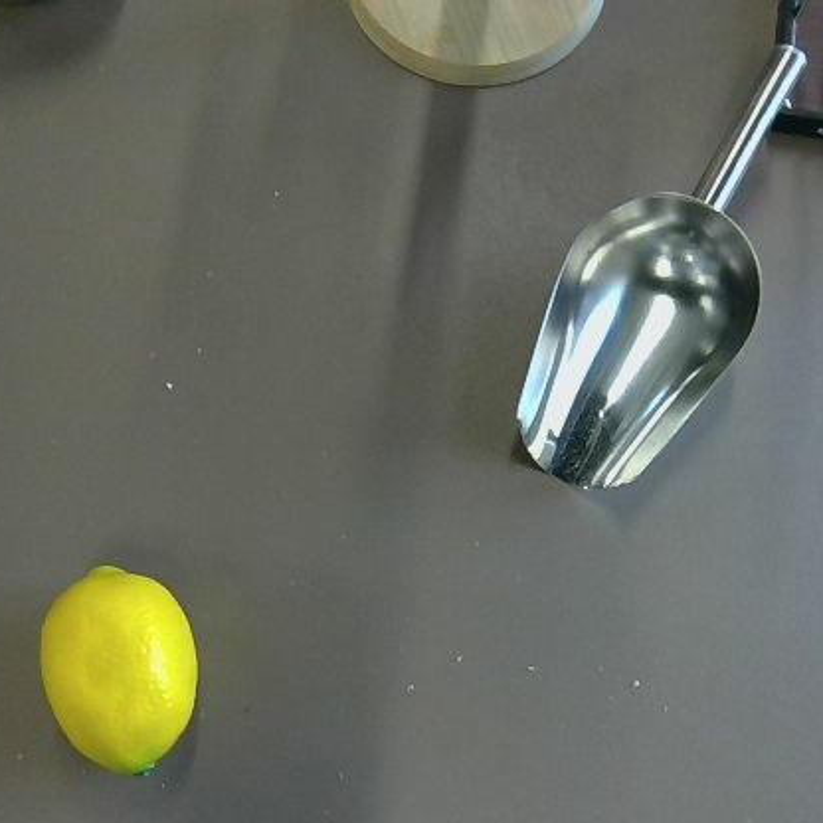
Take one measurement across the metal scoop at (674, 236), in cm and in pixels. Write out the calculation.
Real span ≈ 8.3 cm
Endpoints: (627, 200), (759, 301)
Apparent span = √((759 - 627)² + (301 - 200)²) = 166 px
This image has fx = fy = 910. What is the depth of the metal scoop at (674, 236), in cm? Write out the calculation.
Depth = focal length × real span / apparent span = 910 × 8.3 / 166 = 45.5 cm
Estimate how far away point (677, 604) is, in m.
0.454
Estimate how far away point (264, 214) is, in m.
0.491
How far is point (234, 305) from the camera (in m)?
0.480
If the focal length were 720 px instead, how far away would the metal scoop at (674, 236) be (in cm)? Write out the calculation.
Depth = focal length × real span / apparent span = 720 × 8.3 / 166 = 36.0 cm
